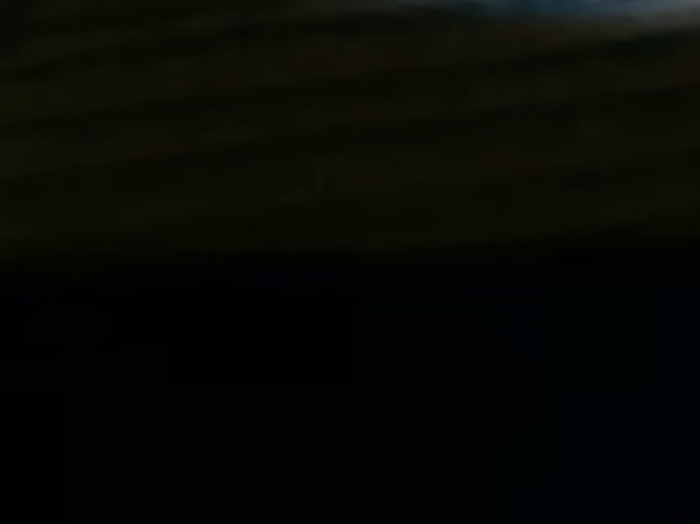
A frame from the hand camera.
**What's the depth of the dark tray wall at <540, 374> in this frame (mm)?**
About 94 mm

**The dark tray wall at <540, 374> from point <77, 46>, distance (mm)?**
About 54 mm

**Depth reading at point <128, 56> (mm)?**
About 94 mm

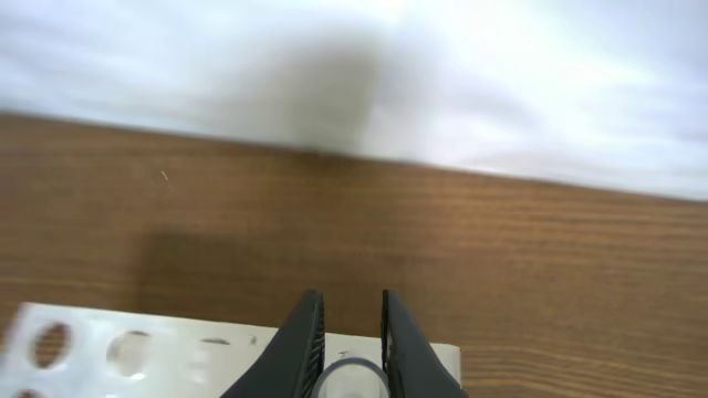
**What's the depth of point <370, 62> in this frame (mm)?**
About 214 mm

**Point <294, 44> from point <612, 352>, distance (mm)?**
About 293 mm

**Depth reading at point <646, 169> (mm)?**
About 284 mm

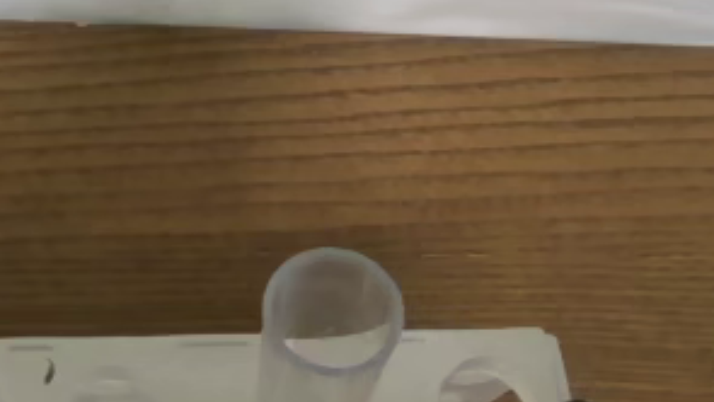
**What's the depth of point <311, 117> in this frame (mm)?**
About 267 mm

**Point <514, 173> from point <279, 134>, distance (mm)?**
About 79 mm

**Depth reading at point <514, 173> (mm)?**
About 273 mm

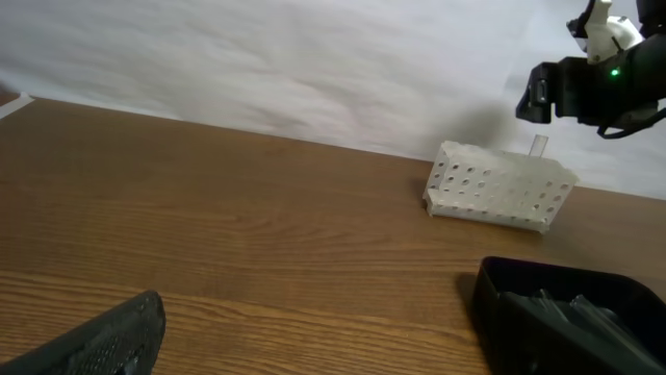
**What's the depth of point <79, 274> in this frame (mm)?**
About 301 mm

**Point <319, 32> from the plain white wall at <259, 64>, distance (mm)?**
About 113 mm

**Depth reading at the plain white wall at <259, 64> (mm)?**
About 567 mm

